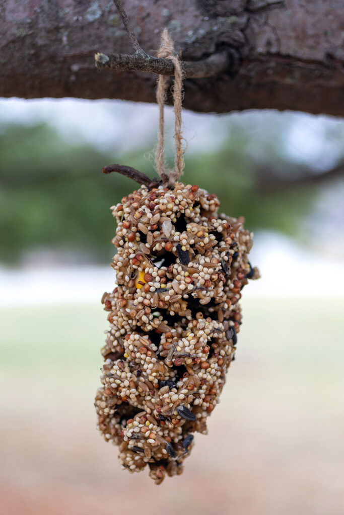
### Jaw opening for the pinecone seen at (x=169, y=322), in inches? Leave out the unit.
2.3

### Guess the length of the pinecone seen at (x=169, y=322). [inches] Leave out the unit.
5.4

### If I'm looking through this camera, how far away is the tree branch seen at (x=164, y=65), in inches? Leave out the unit.
13.7

### What's the physical length of the tree branch seen at (x=164, y=65), in inches? Leave out the unit.
2.4

### Compute the depth of the pinecone seen at (x=169, y=322) in camera coordinates. [inches] Leave out the unit.
14.2

